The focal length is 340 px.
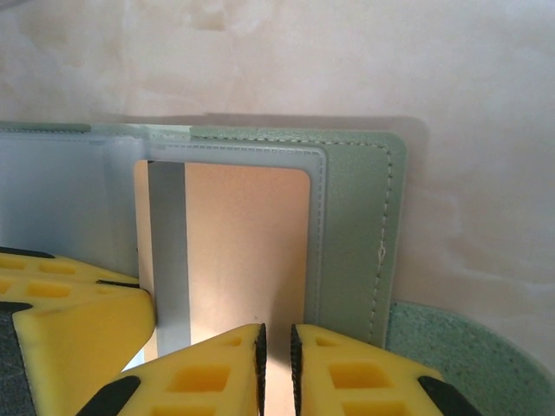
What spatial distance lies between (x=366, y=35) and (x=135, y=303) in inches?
3.75

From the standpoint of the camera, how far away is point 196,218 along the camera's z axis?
9.8 centimetres

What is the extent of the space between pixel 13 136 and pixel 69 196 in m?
0.039

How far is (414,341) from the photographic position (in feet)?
0.271

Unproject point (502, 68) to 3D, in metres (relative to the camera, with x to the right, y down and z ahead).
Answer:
(0.047, -0.030, 0.070)

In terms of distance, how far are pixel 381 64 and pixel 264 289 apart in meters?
0.064

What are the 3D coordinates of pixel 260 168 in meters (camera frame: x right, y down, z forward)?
(-0.004, -0.011, 0.089)

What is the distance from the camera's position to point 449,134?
76 millimetres

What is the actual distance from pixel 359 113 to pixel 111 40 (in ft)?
0.274

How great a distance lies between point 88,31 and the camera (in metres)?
0.111

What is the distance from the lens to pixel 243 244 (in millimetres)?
94

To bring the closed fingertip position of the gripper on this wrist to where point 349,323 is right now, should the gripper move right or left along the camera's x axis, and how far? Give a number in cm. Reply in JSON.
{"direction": "right", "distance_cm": 1.8}

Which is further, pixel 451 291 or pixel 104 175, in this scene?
pixel 104 175

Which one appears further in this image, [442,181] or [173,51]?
[173,51]

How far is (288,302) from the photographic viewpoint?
0.092 meters

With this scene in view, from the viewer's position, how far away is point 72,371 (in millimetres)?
82

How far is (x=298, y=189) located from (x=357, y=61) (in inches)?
1.32

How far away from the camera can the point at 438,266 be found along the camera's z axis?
0.081m

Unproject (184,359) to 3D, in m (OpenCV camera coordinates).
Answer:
(-0.019, 0.031, 0.070)

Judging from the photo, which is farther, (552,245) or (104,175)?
(104,175)

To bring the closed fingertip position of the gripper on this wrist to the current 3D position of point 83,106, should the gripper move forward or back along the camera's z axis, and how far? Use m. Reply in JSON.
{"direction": "forward", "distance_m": 0.024}

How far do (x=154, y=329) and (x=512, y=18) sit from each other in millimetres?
125

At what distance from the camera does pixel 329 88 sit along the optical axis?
0.276ft

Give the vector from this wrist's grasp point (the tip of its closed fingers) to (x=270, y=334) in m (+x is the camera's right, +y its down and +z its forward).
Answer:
(-0.002, -0.001, 0.002)

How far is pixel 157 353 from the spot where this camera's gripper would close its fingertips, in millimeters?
46
